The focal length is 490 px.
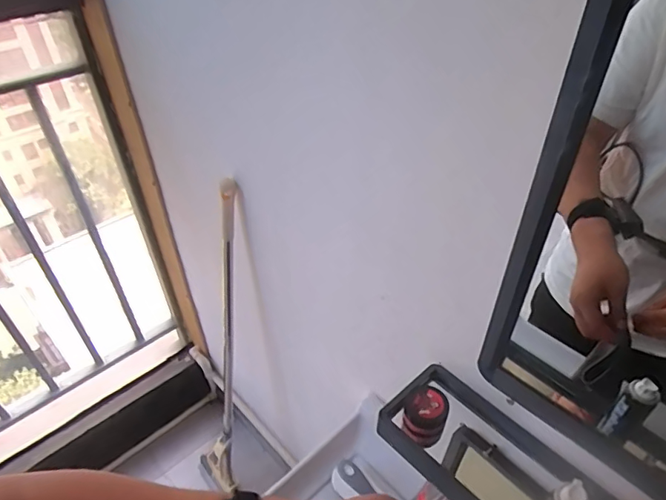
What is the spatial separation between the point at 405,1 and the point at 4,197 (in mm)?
1040

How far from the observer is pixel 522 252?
0.468m

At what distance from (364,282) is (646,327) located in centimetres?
86.1

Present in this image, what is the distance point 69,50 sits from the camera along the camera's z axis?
1271 millimetres

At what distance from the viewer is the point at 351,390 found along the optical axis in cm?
157.6

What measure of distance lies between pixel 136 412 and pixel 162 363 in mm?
177

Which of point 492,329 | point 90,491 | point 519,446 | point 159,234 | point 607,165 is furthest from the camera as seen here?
point 159,234

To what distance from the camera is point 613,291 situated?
0.688m

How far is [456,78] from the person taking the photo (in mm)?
961

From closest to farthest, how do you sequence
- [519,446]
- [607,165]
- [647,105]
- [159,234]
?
[519,446] → [647,105] → [607,165] → [159,234]

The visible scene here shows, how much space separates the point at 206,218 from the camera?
4.985 ft

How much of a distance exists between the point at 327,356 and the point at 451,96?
0.872m

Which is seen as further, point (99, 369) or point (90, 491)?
point (99, 369)

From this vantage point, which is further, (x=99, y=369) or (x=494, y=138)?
(x=99, y=369)

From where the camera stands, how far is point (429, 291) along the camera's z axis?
1.412 metres

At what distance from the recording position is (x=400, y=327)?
1.480m

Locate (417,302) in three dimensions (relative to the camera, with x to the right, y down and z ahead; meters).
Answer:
(0.249, 0.156, 1.432)

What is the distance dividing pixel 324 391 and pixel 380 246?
1.735 ft

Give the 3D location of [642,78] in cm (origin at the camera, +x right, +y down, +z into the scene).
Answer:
(50.6, -28.0, 79.6)

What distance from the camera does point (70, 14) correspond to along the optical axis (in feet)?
3.658

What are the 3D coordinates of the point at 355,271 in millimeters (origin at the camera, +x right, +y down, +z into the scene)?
(69, 68, 1477)

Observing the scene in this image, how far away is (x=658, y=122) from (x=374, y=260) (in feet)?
2.612

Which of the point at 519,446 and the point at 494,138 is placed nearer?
the point at 519,446
